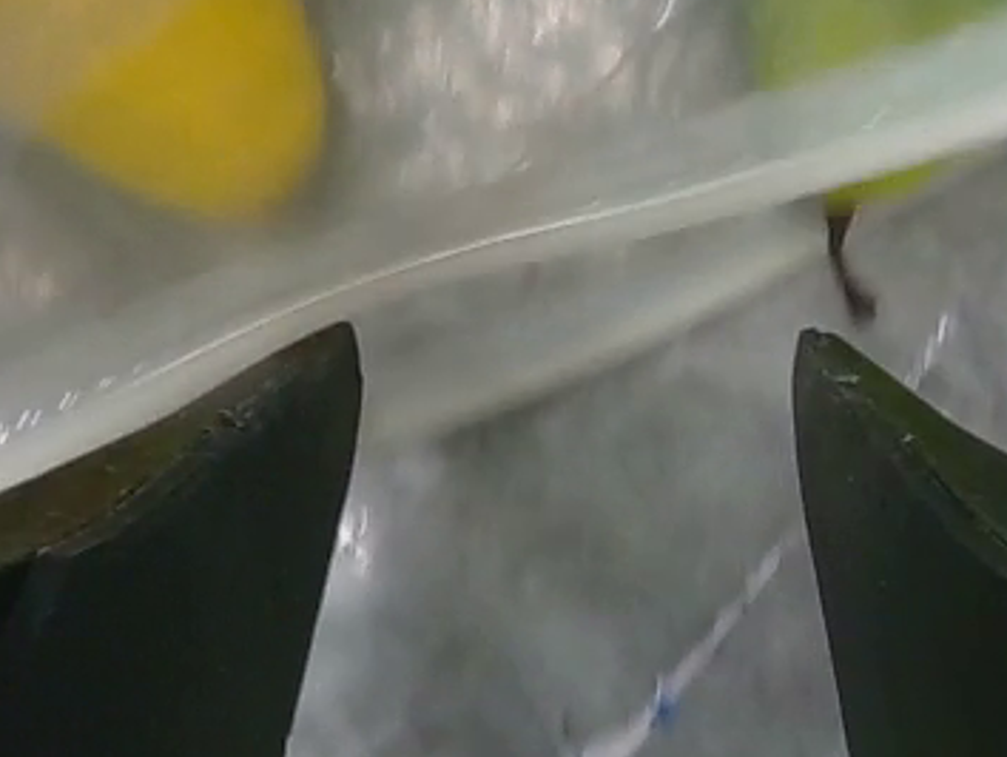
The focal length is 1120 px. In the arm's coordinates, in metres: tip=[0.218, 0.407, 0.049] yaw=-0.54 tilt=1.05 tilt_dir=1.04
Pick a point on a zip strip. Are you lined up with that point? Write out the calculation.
Zip strip: at (618, 229)
Spot straight below the gripper: (584, 372)
Error right in the picture ≈ 0.005 m
Error up in the picture ≈ 0.024 m
Picture right, in the arm's axes = (cos(yaw), sin(yaw)) = (cos(-0.54), sin(-0.54)) = (0.858, -0.514)
Picture up, in the arm's axes = (-sin(yaw), cos(yaw)) = (0.514, 0.858)
Move = error right * picture right + error up * picture up = 0.005 * (0.858, -0.514) + 0.024 * (0.514, 0.858) = (0.017, 0.018) m
New position = tip + move = (0.218, 0.407) + (0.017, 0.018) = (0.235, 0.425) m
Distance to move = sqrt(0.017^2 + 0.018^2) = 0.025 m
Lined up (within 0.02 m)? 0.025 >= 0.02, so no
